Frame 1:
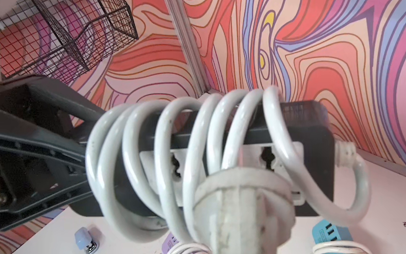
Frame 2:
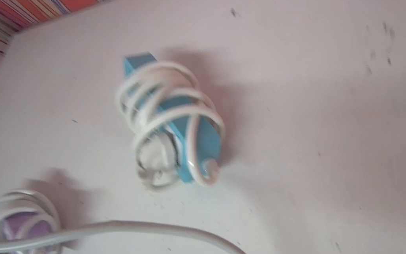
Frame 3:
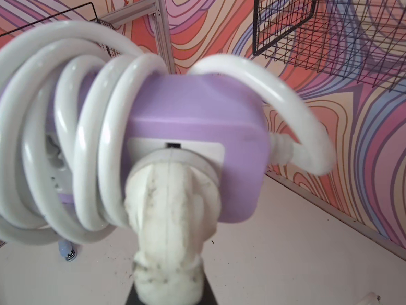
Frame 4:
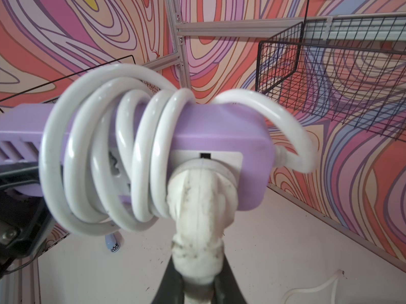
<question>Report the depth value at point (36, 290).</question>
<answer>45.6 centimetres</answer>
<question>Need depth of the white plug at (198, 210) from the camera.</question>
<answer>6.2 centimetres</answer>
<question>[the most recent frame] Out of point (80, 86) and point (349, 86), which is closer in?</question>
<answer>Point (80, 86)</answer>
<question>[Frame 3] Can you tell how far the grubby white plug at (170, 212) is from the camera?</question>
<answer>6.2 centimetres</answer>
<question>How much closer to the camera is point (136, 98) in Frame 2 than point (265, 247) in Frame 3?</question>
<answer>26.1 centimetres</answer>
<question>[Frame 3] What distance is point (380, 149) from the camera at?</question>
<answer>48.8 centimetres</answer>
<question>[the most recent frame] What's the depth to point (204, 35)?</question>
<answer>52.1 centimetres</answer>
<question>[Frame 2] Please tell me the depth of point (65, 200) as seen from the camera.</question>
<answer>38.3 centimetres</answer>
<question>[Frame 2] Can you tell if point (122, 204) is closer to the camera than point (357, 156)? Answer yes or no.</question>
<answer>No</answer>
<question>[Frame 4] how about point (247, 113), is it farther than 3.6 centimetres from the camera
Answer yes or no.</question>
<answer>Yes</answer>
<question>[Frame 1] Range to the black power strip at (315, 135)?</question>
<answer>11.3 centimetres</answer>
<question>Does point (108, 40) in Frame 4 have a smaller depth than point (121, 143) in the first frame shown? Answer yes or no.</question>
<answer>No</answer>
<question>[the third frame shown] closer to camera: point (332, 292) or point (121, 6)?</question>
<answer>Point (332, 292)</answer>
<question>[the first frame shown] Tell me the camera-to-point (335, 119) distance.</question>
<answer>56.6 centimetres</answer>
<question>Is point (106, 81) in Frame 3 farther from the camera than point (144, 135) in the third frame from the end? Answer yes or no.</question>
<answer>No</answer>
